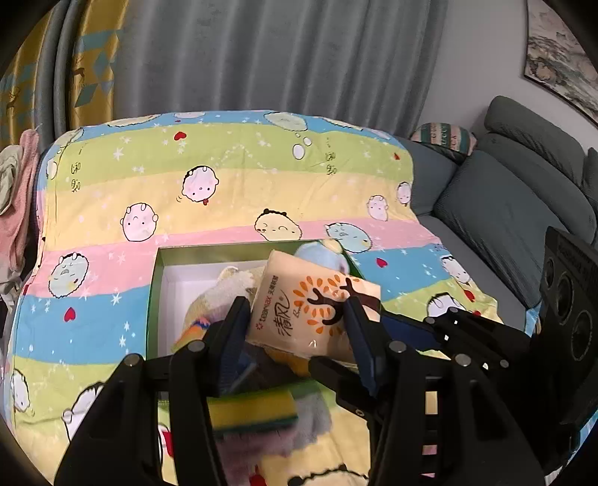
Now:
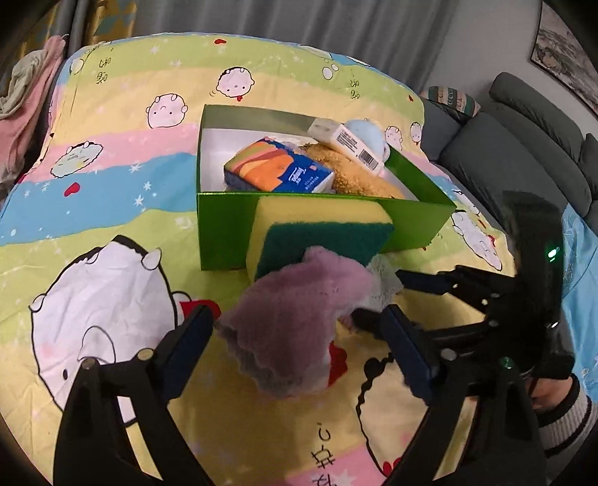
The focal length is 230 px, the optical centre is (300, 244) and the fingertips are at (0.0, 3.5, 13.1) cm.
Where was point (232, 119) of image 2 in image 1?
[189, 257]
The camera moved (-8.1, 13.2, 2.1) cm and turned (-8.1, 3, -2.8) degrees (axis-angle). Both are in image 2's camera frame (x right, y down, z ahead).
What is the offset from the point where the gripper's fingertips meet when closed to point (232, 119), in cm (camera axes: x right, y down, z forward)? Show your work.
Match in image 1: (189, 257)
Lens distortion: too large to triangulate
Depth ~ 25.9 cm
Right of the camera ~ -8.8 cm
Down from the camera ~ -16.3 cm
Offset = (right, down, depth) - fingertips = (-8.8, -16.3, 25.9) - (0.0, 3.5, 13.1) = (-8.8, -19.8, 12.8) cm
Between the fingers? no
